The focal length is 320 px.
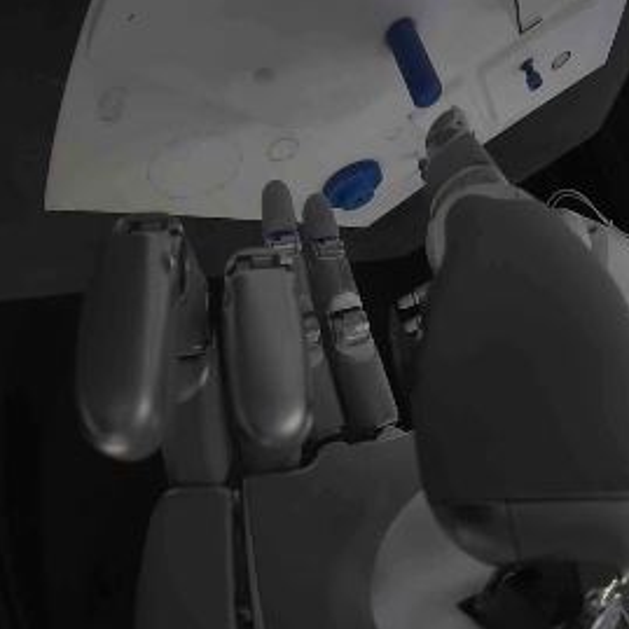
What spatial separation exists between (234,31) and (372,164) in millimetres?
192

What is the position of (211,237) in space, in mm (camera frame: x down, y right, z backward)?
(-56, -101, -299)

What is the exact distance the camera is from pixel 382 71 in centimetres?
15.4

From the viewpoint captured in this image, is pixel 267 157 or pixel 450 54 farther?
pixel 267 157

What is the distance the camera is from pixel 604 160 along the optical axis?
857 millimetres

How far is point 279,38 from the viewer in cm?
11.7

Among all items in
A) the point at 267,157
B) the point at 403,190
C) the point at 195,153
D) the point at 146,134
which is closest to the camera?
the point at 146,134

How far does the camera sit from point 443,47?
0.525 feet

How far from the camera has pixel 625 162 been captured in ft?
2.631

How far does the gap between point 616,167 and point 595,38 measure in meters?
1.224

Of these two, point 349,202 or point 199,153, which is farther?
point 349,202

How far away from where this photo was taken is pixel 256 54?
0.399 ft

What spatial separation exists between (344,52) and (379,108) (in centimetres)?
8.0

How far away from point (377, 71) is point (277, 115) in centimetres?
6.1

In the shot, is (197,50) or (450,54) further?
(450,54)

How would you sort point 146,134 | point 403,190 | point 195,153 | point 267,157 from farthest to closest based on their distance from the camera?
point 403,190 → point 267,157 → point 195,153 → point 146,134

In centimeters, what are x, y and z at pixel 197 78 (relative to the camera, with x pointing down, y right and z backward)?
(-8.0, -5.7, -12.3)

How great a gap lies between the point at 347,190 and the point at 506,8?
0.185 meters

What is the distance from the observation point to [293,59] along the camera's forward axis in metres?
0.130

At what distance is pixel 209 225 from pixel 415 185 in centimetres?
25.6

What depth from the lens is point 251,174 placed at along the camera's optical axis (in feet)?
0.751

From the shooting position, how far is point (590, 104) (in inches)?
12.18

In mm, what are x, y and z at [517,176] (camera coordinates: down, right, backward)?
(-227, 418, -530)
